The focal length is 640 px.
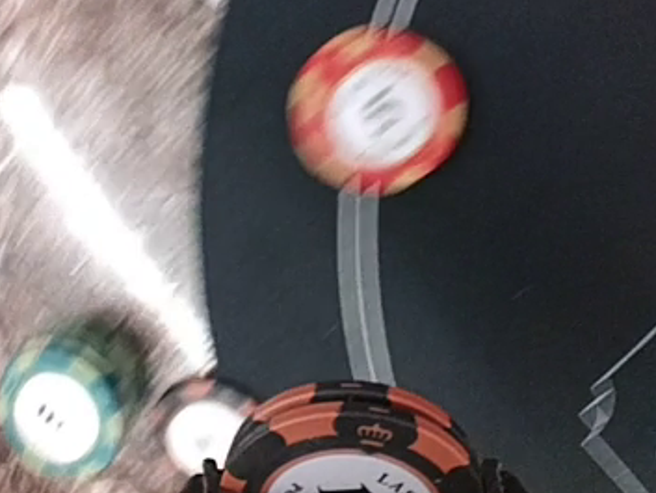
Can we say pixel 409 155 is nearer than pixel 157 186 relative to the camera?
Yes

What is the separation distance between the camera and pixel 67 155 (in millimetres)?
185

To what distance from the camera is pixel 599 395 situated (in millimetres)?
187

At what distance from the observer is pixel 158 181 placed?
185mm

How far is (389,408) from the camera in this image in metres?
0.086

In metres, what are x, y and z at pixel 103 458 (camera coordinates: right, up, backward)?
(-0.064, -0.062, -0.169)

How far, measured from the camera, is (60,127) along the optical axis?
7.24 inches

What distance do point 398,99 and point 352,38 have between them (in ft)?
0.071

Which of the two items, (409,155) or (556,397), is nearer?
(409,155)

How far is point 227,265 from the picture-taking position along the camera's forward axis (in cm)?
18.6

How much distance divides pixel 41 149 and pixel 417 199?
117 mm

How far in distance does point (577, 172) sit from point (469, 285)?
4.6 centimetres

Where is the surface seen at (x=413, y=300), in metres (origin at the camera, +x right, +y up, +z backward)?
(0.025, -0.016, -0.185)

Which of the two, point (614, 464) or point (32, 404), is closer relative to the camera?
point (32, 404)

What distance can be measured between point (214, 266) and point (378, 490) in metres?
0.111

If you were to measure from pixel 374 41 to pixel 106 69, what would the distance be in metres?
0.082

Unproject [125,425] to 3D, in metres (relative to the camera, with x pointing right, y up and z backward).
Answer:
(-0.058, -0.052, -0.172)

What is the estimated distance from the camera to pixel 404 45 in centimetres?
15.9

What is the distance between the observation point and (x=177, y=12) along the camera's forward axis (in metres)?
0.176

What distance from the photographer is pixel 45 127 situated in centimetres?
18.4

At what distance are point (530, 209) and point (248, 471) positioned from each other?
0.122 meters
